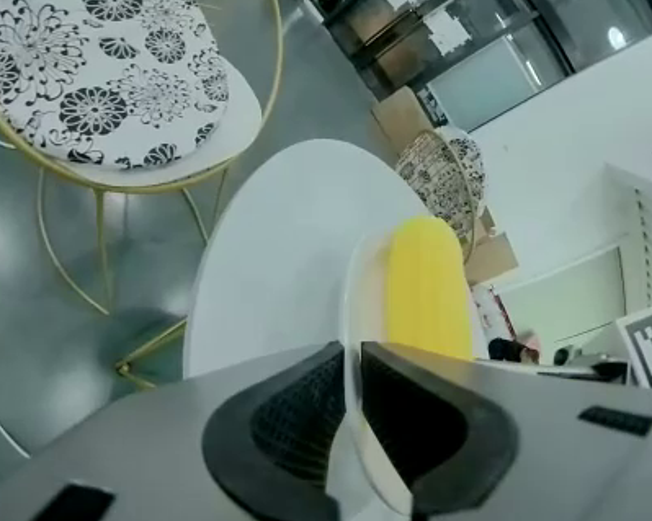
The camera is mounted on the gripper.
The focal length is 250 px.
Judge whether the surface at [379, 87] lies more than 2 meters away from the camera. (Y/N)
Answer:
Y
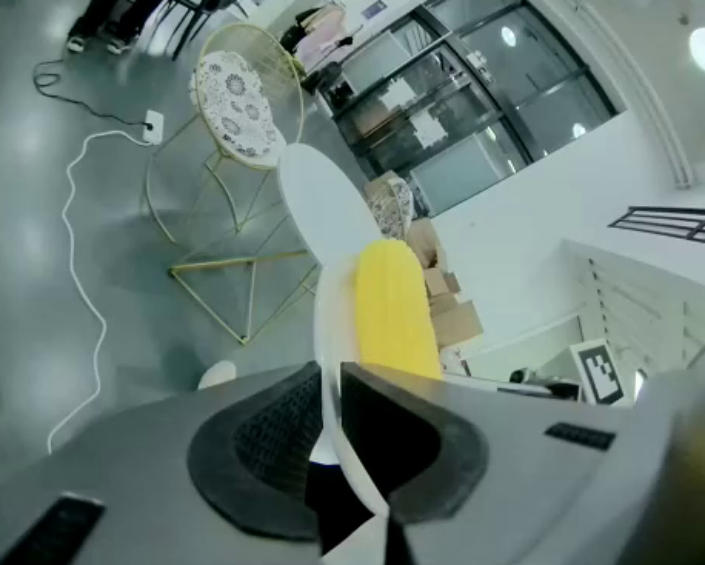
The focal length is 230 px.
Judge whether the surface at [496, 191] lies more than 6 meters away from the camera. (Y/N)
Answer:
N
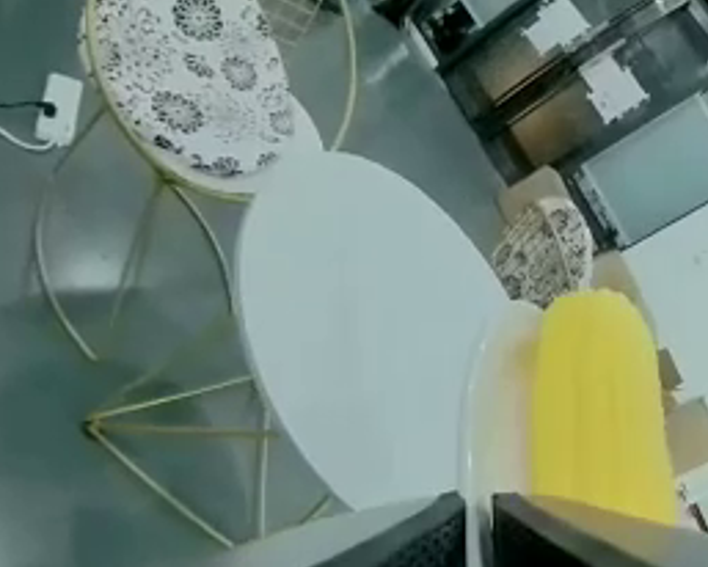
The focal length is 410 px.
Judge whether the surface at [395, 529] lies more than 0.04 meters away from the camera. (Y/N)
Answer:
Y
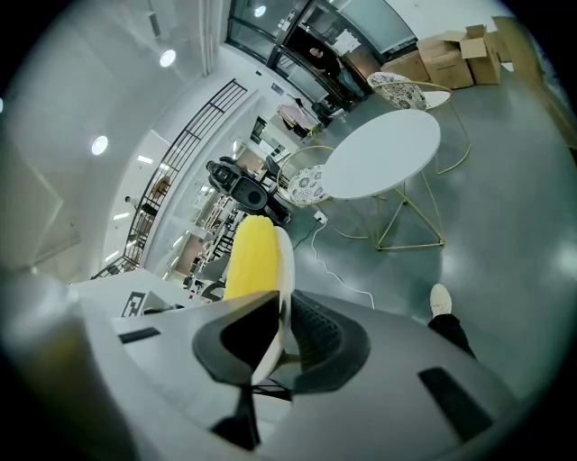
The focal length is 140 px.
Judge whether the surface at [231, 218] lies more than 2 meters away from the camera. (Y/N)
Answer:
Y
